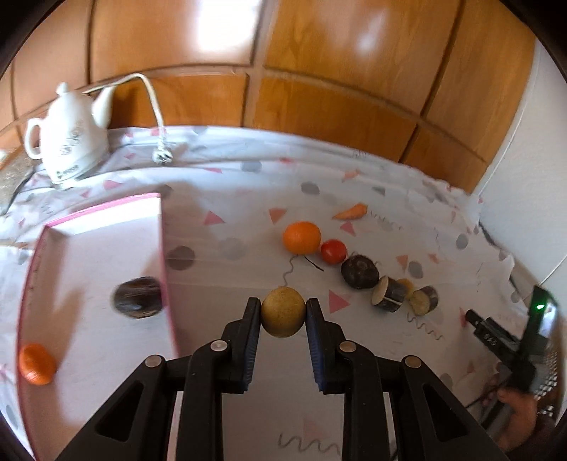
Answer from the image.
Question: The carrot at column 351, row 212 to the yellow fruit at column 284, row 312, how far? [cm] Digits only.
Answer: 24.1

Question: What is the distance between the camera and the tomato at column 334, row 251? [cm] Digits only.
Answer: 23.7

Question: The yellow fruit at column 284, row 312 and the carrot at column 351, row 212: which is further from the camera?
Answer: carrot

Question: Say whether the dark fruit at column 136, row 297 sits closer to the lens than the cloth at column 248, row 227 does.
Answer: yes

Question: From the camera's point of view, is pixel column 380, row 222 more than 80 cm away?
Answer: no

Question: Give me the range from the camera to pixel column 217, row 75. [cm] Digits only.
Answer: 29.7

